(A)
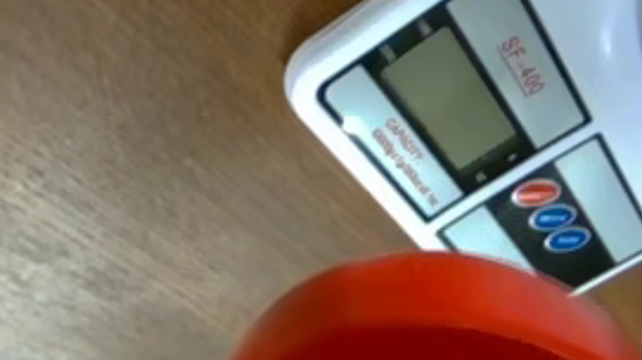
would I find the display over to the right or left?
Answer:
right
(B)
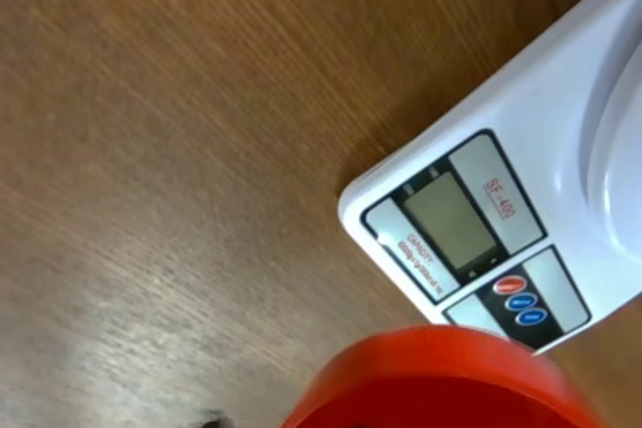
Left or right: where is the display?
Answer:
right
